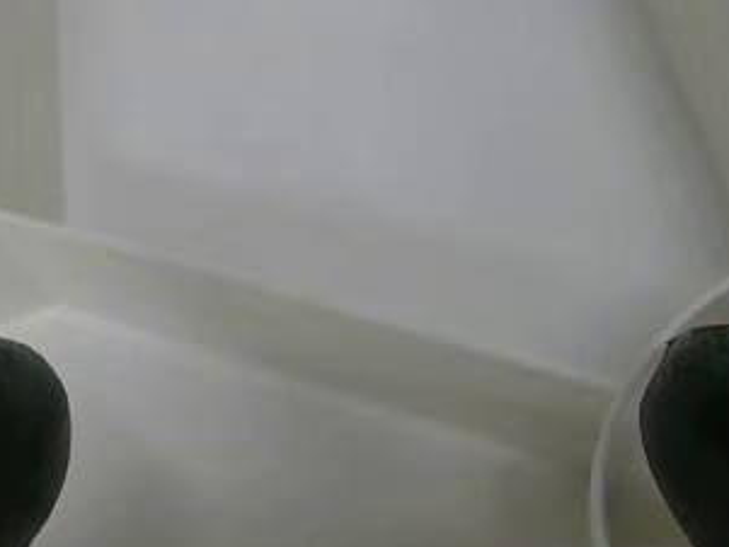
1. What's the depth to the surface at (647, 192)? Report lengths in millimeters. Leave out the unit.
153
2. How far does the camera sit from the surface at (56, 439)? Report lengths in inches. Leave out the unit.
3.7
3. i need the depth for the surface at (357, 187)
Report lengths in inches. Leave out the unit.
6.5
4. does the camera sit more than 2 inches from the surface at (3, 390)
Yes
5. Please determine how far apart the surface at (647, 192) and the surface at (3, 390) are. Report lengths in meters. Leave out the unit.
0.104
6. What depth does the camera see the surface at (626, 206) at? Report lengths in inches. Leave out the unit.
6.0
